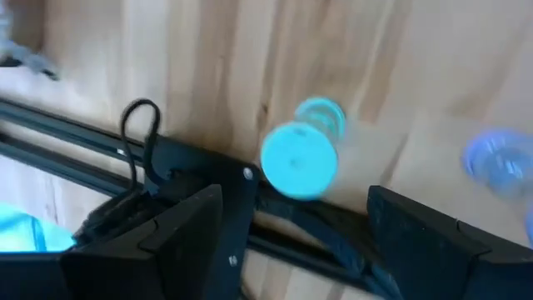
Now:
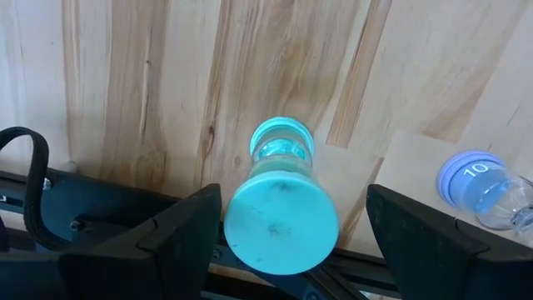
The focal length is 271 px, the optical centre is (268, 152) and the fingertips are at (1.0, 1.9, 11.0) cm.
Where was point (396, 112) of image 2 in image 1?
[419, 94]
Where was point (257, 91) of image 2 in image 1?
[301, 77]
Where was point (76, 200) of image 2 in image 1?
[171, 156]
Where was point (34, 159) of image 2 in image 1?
[153, 122]
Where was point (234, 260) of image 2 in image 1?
[278, 210]
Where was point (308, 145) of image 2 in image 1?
[339, 121]
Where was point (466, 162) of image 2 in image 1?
[490, 139]
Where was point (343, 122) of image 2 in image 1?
[371, 101]
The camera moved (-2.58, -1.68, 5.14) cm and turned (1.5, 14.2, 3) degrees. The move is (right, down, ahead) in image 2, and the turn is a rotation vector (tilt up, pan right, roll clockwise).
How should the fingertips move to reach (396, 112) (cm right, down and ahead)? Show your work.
Same point in image 1: (419, 94)
Lens distortion: small
Without the rotation = (419, 94) rotated by (-1.5, -14.2, -3) degrees = (337, 101)
Shift in x = 337 − 396 = -59 px
Pixels from centre = 337 − 268 = 69 px
Depth = (focal length × move right − pixels from centre × move ahead) ÷ shift = (271 × (-2.58) − 69 × 5.14) ÷ (-59) = (-699.18 − 354.66) ÷ (-59) = -1053.84 ÷ (-59) = 17.9 cm
Right of the camera = (x − centre x) × depth ÷ focal length = (396 − 268) × 17.9 ÷ 271 = 8.5 cm
Down from the camera = (y − centre y) × depth ÷ focal length = (112 − 152) × 17.9 ÷ 271 = -2.6 cm
From the fingertips = (right, down, depth) − fingertips = (8.5, -2.6, 17.9) − (1.0, 1.9, 11.0) = (7.5, -4.5, 6.9) cm
Would the fingertips close on that exact spot? no
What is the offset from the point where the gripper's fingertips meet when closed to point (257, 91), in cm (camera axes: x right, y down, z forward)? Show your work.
Same point in image 1: (301, 77)
Lens distortion: small
Without the rotation = (301, 77) rotated by (-1.5, -14.2, -3) degrees = (230, 85)
Shift in x = 230 − 257 = -27 px
Pixels from centre = 230 − 268 = -38 px
Depth = (focal length × move right − pixels from centre × move ahead) ÷ shift = (271 × (-2.58) − (-38) × 5.14) ÷ (-27) = (-699.18 − (-195.32)) ÷ (-27) = -503.86 ÷ (-27) = 18.7 cm
Right of the camera = (x − centre x) × depth ÷ focal length = (257 − 268) × 18.7 ÷ 271 = -0.8 cm
Down from the camera = (y − centre y) × depth ÷ focal length = (91 − 152) × 18.7 ÷ 271 = -4.2 cm
From the fingertips = (right, down, depth) − fingertips = (-0.8, -4.2, 18.7) − (1.0, 1.9, 11.0) = (-1.8, -6.1, 7.7) cm
Would the fingertips close on that exact spot? no
